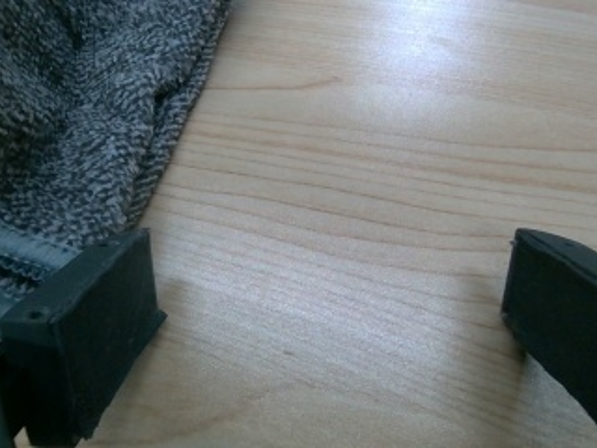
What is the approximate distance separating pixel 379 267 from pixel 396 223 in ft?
0.047

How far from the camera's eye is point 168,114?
0.120 metres

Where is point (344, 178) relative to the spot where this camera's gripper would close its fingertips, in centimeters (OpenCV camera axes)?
(0.5, -2.0, 0.7)

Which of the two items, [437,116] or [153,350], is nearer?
[153,350]

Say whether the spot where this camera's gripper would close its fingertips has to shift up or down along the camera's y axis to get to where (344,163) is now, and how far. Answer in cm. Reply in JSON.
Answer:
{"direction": "up", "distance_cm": 2.5}

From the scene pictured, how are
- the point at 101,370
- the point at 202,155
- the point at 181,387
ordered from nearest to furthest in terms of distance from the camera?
1. the point at 101,370
2. the point at 181,387
3. the point at 202,155

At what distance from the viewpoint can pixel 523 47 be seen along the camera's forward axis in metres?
0.143

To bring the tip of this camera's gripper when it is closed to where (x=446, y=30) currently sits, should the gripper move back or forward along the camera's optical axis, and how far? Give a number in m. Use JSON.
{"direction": "forward", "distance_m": 0.035}

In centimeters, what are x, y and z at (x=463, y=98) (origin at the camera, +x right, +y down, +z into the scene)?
(5.4, -4.1, 13.3)

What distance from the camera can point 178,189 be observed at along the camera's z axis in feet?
0.385

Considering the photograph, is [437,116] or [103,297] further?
[437,116]

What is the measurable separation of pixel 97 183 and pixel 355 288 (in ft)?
0.223

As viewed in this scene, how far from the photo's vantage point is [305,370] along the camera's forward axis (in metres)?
0.095

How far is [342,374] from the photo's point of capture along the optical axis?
9.5cm

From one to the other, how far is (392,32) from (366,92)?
32 mm

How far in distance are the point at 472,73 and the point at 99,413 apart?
0.143m

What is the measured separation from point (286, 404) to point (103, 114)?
9.0 cm

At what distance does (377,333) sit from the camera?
9.9cm

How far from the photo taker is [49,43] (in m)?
0.107

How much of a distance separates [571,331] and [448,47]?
4.29 inches

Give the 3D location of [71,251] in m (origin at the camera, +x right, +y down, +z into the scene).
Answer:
(-0.048, 0.006, 0.085)

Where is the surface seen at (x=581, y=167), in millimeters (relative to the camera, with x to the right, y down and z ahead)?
(85, -17, 121)

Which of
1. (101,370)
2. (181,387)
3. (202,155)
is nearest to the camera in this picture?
(101,370)

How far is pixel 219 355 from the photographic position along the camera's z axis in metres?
0.097

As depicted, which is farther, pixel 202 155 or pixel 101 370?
pixel 202 155

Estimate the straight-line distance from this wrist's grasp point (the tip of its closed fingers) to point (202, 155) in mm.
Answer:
47

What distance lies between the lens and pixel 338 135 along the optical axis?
0.415 feet
